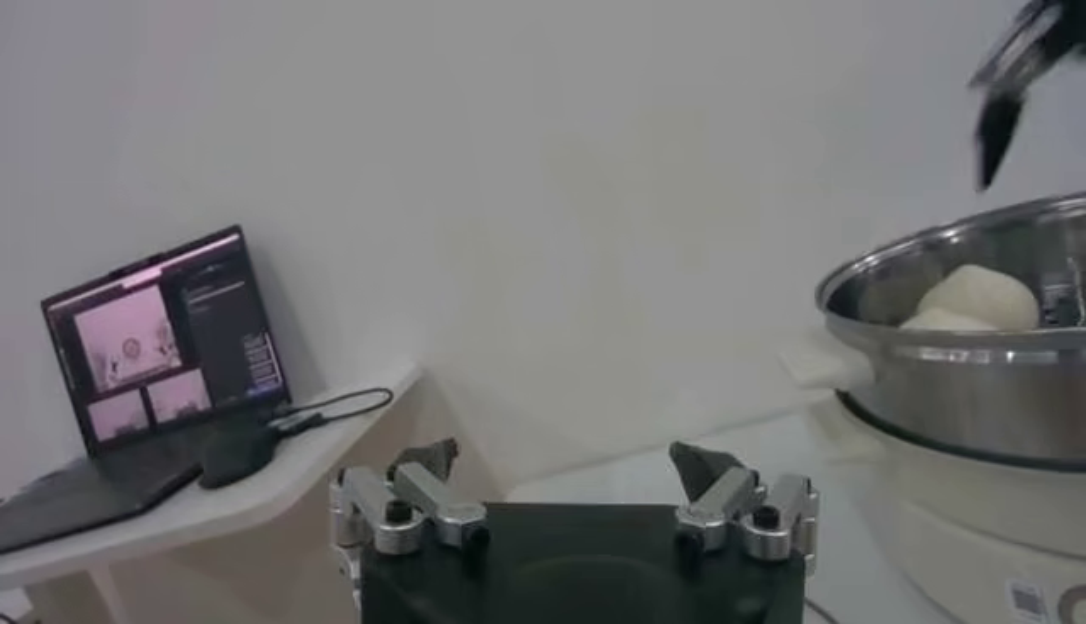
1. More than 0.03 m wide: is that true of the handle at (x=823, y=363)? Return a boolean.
true
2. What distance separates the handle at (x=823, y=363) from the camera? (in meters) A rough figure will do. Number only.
0.37
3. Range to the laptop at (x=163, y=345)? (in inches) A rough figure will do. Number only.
30
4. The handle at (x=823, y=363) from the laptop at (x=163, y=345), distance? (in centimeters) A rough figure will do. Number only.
81
